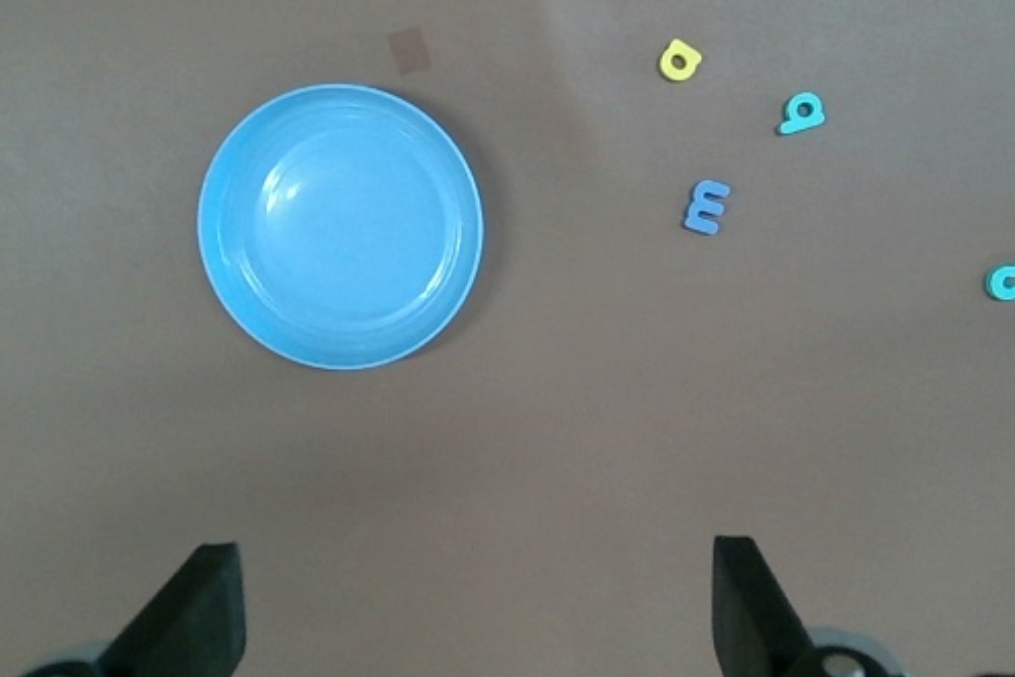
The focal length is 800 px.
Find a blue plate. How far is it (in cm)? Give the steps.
Pixel: (341, 214)
Endpoints: (199, 226), (482, 226)
Size in the image = 482 − 199 = 283 px
Physical size ≈ 19.9 cm
Distance from the camera = focal length × physical size / size in the image = 800 × 19.9 / 283 = 56.3 cm
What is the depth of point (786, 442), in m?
0.589
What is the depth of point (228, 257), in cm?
56.3
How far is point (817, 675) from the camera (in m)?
0.103
